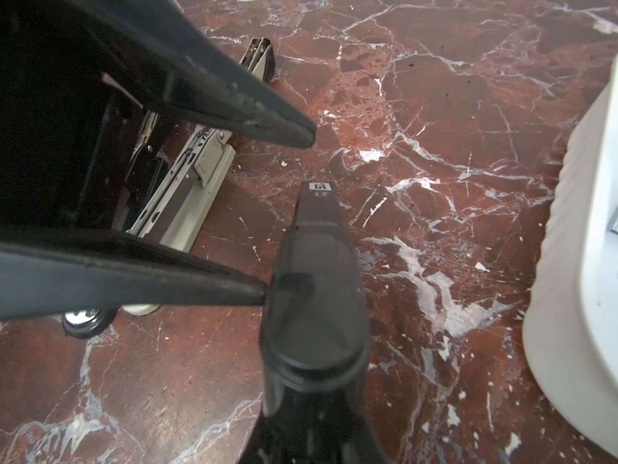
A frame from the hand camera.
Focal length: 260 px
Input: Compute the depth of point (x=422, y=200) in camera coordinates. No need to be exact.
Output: 0.20 m
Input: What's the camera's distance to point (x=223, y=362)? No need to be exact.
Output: 0.17 m
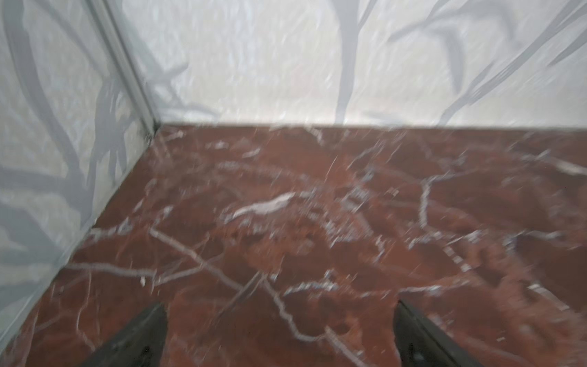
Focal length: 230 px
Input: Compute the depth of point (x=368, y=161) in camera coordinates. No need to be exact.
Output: 0.37 m
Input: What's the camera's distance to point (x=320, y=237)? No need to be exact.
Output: 0.28 m
